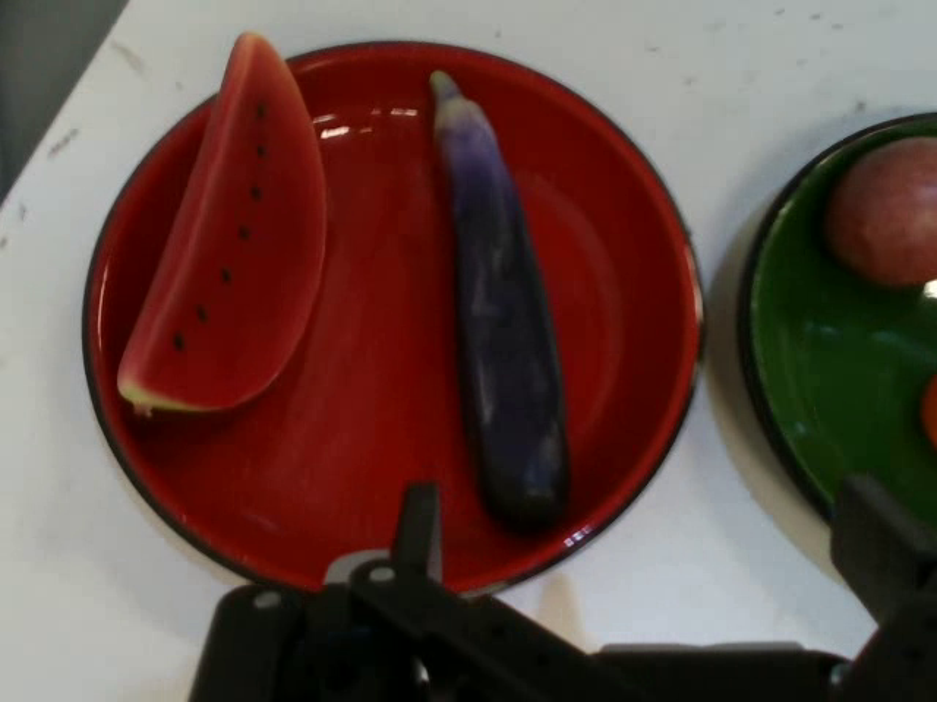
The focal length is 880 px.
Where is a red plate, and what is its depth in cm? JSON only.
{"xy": [284, 483], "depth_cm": 35.6}
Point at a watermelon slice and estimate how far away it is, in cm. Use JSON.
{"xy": [229, 300], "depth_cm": 32.5}
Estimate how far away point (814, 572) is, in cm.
34.8
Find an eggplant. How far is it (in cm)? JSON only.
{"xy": [508, 359], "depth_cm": 33.9}
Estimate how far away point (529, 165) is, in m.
0.404
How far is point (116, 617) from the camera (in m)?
0.338
